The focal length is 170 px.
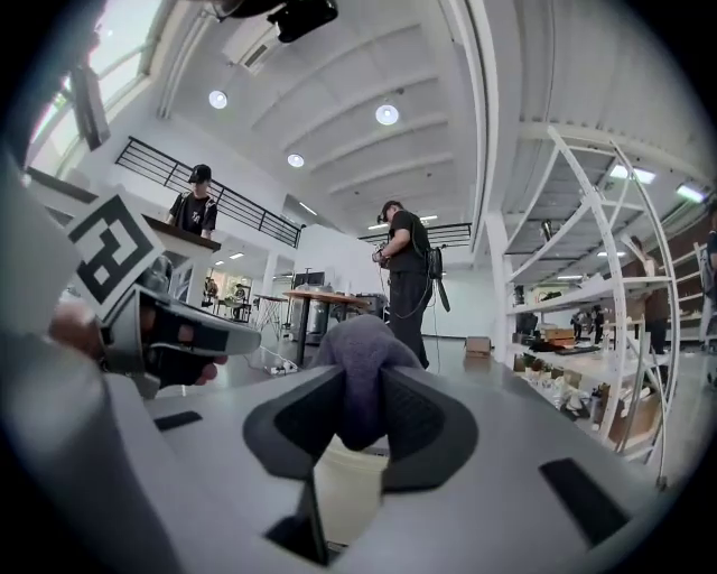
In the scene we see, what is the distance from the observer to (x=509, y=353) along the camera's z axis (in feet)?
5.798

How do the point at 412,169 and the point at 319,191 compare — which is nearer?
the point at 412,169

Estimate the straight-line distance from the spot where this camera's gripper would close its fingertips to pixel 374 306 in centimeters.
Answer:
303.9

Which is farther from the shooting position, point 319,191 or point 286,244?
point 319,191

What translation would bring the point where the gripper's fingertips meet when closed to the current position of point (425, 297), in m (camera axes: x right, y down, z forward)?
(0.536, 0.084, 1.199)

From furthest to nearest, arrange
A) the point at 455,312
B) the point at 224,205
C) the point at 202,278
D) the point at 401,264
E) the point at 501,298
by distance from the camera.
the point at 455,312, the point at 224,205, the point at 501,298, the point at 401,264, the point at 202,278

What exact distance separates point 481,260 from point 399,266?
4.407 m

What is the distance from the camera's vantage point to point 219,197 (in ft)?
12.385

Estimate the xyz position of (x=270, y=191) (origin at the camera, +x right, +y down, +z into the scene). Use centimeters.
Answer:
(-320.2, -322.5, 525.7)

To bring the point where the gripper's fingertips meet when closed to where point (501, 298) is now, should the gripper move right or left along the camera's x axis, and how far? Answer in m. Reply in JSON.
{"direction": "right", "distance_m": 2.058}

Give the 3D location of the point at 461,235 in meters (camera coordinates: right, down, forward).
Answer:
(3.303, -1.456, 4.926)

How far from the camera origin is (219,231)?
4029 millimetres

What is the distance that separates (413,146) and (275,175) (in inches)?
204.45

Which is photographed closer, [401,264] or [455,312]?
[401,264]

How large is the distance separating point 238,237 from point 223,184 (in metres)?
1.753

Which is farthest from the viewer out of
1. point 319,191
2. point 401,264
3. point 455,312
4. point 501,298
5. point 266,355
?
point 319,191

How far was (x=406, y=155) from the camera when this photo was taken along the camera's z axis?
15.995ft

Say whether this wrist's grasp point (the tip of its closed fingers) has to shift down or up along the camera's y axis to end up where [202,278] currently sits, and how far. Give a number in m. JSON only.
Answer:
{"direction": "up", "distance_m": 0.061}

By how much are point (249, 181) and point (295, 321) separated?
16.639ft

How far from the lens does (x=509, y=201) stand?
220.8cm

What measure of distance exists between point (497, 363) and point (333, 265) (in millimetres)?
4315

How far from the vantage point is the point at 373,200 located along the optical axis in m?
7.274

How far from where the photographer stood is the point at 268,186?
5.174 m

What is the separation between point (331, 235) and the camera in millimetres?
5183

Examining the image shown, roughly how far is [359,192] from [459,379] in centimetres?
745.5

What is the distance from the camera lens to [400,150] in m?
4.764

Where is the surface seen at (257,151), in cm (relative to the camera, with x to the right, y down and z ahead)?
(-365.2, -459.7, 460.2)
